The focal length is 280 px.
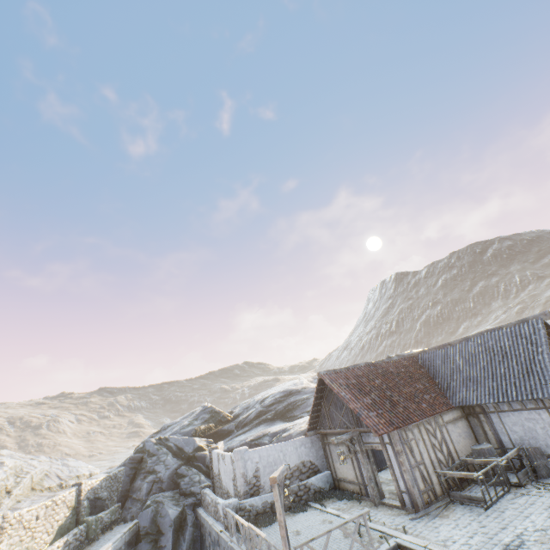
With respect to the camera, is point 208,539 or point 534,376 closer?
point 534,376

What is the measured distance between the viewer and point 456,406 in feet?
45.3

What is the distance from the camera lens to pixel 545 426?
11531mm

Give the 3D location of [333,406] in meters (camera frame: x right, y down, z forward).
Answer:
(3.16, 7.19, 14.99)

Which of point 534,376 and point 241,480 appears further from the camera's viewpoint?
point 241,480

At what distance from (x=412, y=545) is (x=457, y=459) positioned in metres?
5.12

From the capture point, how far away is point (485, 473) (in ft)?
40.1

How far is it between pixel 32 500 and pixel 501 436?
29.3m

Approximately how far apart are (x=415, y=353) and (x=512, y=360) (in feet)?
19.6

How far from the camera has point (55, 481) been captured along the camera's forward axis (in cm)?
2269

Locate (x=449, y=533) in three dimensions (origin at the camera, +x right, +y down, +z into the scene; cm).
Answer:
(579, 855, 911)

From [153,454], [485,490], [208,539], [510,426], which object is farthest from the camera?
[153,454]

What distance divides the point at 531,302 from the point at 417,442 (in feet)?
254

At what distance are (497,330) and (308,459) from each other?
12.5 m

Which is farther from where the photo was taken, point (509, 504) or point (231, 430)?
point (231, 430)

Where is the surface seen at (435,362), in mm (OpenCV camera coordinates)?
(9689, 5273, 16625)

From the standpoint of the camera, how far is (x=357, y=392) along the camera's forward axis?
13852mm

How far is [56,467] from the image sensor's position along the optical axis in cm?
2509

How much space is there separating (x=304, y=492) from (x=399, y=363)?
905 centimetres

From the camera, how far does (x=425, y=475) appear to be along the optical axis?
456 inches

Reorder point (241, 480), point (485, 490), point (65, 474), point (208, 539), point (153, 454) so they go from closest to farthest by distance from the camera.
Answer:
point (485, 490)
point (241, 480)
point (208, 539)
point (153, 454)
point (65, 474)

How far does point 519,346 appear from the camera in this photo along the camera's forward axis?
1289cm

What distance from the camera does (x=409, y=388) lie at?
14781 mm
